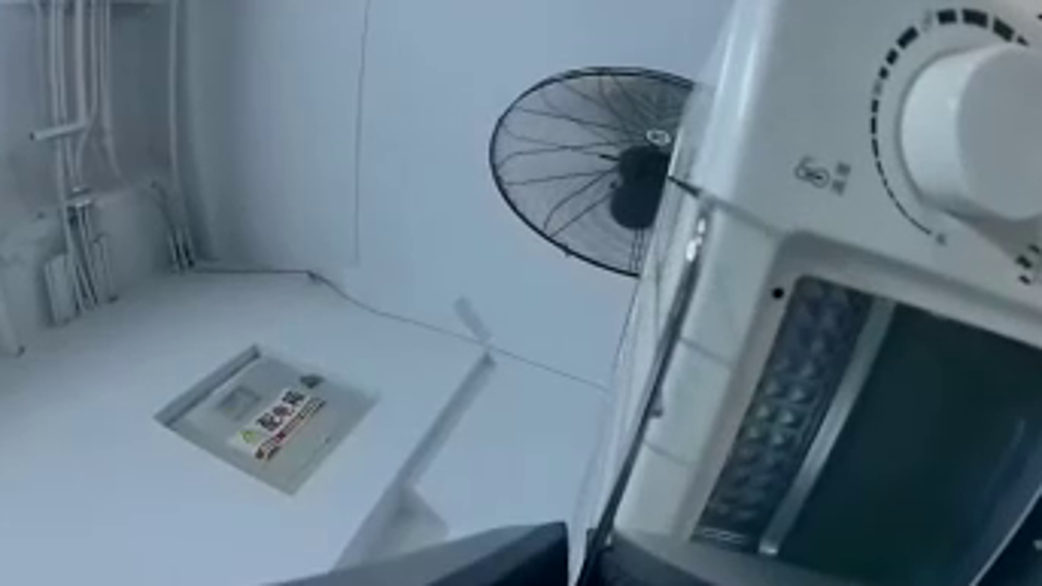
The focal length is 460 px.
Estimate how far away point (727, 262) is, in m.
0.113
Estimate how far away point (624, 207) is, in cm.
114.9
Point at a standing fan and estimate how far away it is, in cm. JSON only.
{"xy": [590, 162], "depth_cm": 111.3}
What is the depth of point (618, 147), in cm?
109.5
